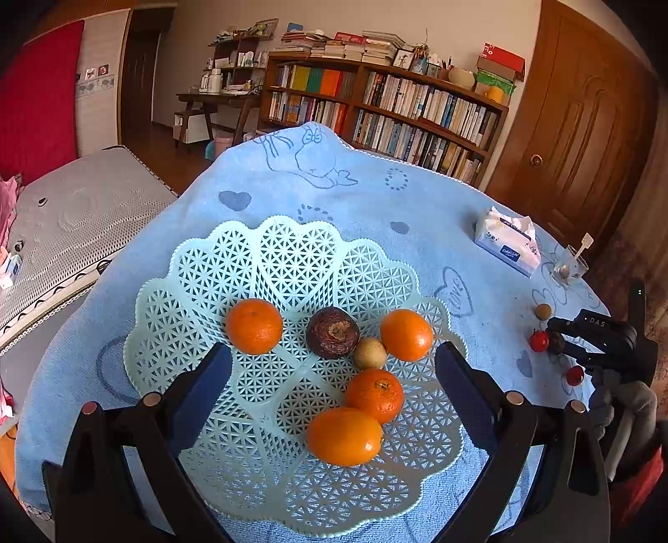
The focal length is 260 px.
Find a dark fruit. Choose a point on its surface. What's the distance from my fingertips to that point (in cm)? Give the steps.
Where the fingertips would meet: at (330, 340), depth ~ 13.1 cm
Dark fruit: at (332, 332), depth ~ 18.0 cm
Ahead = object depth - fingertip depth = 18.0 - 13.1 = 4.9 cm
Right of the fingertips ~ 0.1 cm
Down from the fingertips ~ 0.7 cm
Total distance = sqrt(ahead**2 + right**2 + down**2) = sqrt(4.9**2 + 0.1**2 + 0.7**2) = 5.0 cm
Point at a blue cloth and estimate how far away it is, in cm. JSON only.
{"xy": [302, 174], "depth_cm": 34.4}
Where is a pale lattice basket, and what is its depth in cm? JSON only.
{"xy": [251, 466], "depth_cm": 10.4}
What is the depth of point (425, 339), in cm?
17.0
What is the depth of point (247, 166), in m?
0.292
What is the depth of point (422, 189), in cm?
46.7
